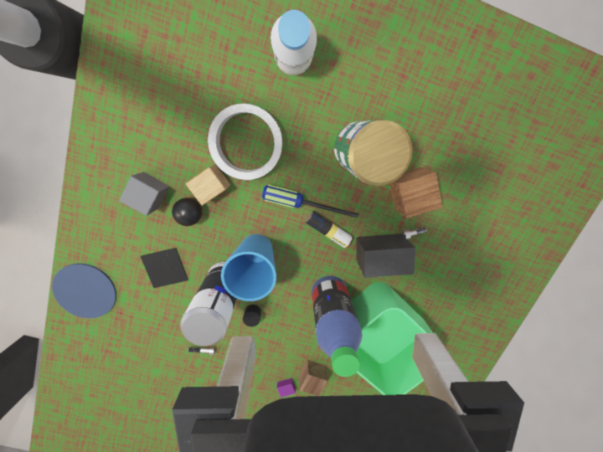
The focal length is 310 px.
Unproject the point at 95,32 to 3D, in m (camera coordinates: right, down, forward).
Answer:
(-0.253, -0.238, 0.384)

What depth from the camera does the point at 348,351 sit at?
13.74 inches

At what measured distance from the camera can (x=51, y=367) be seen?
53.1 centimetres

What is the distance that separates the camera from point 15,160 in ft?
4.047

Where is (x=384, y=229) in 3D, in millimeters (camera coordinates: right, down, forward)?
(126, 6, 473)

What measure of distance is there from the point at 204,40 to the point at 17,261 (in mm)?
1531

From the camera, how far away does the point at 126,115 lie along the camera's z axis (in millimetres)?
414

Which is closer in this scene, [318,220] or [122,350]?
[318,220]

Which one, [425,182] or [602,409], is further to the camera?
[602,409]

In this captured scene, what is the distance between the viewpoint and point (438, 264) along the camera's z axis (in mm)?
493

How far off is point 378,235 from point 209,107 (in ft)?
0.979

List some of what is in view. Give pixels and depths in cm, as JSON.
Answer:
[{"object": "can", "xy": [374, 151], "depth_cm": 31.7}, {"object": "screwdriver", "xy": [295, 199], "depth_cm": 43.3}, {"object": "block", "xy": [385, 255], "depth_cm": 42.3}, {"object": "bottle", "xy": [337, 324], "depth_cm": 38.0}, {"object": "battery", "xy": [328, 229], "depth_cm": 44.8}, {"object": "cup", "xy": [250, 269], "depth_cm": 45.7}]

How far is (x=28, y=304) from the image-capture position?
4.682 ft

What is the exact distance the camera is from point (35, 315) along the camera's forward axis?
1446 mm

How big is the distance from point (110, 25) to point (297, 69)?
238mm

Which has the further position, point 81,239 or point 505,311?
point 505,311

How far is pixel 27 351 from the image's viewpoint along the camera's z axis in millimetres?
1420

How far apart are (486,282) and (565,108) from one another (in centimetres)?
27.1
